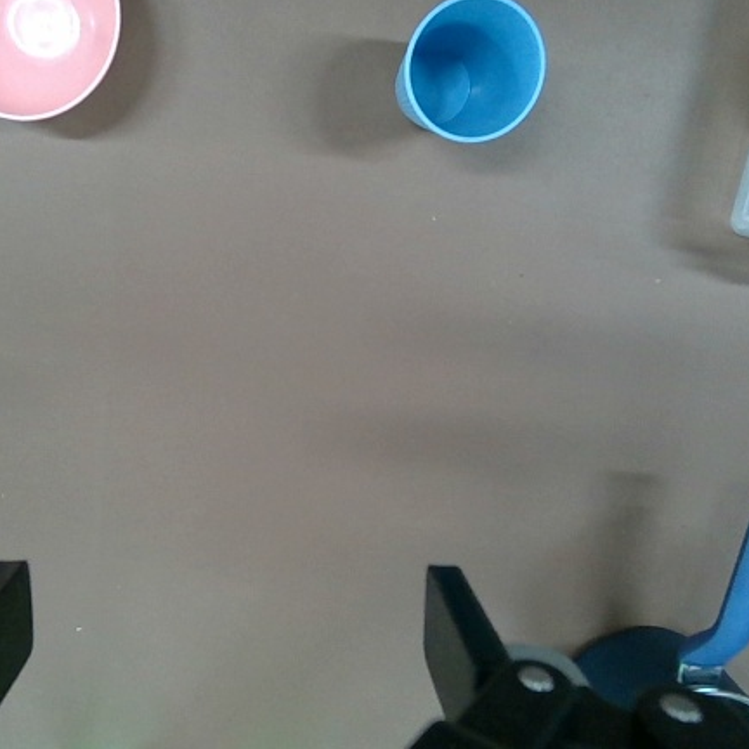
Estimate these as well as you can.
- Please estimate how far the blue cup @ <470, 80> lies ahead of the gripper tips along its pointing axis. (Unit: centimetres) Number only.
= 35.0
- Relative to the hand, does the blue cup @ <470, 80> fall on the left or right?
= right
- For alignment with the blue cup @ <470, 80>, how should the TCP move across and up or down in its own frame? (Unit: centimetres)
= right 15.4 / up 20.7
